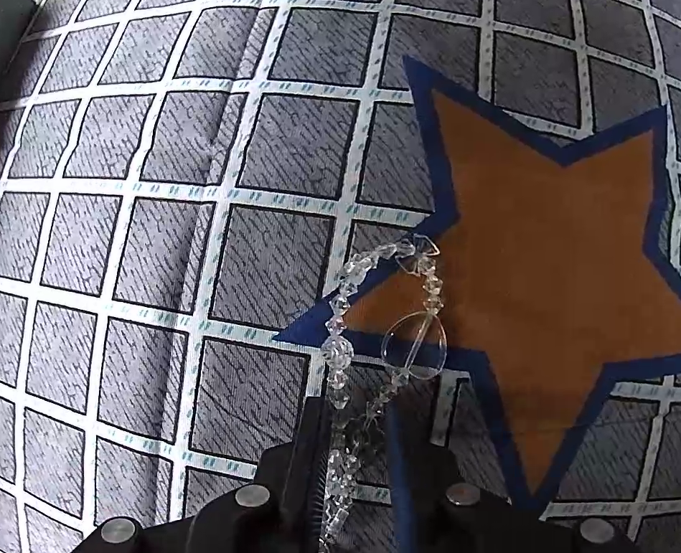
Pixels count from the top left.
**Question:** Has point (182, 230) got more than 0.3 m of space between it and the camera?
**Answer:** no

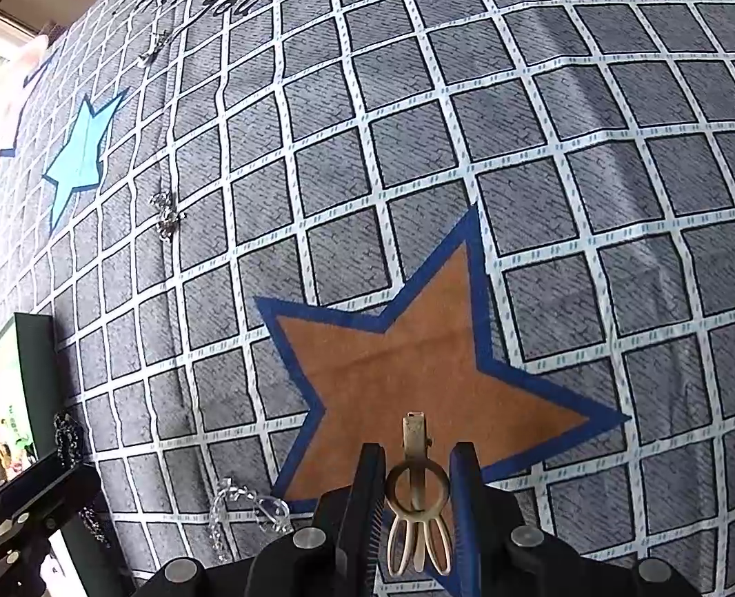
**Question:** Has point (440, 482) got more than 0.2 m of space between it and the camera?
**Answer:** no

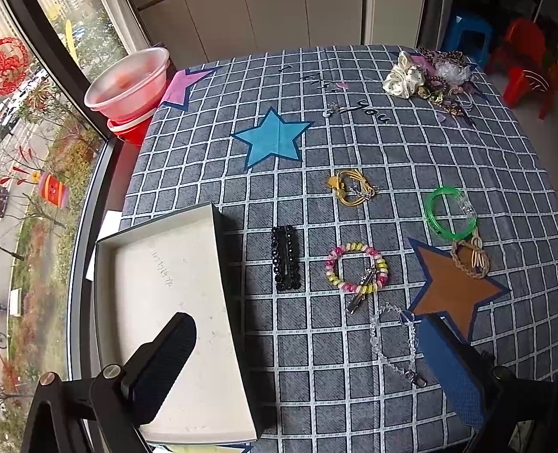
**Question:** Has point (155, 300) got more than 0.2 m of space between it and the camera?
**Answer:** yes

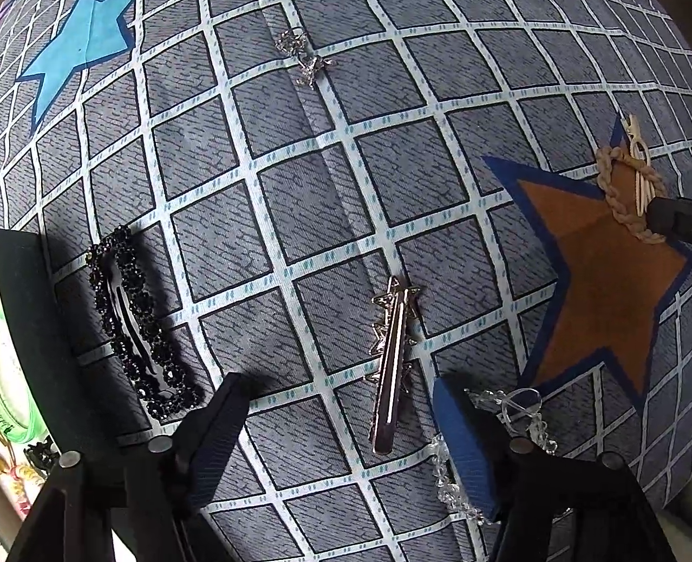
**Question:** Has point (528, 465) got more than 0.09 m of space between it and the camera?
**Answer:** no

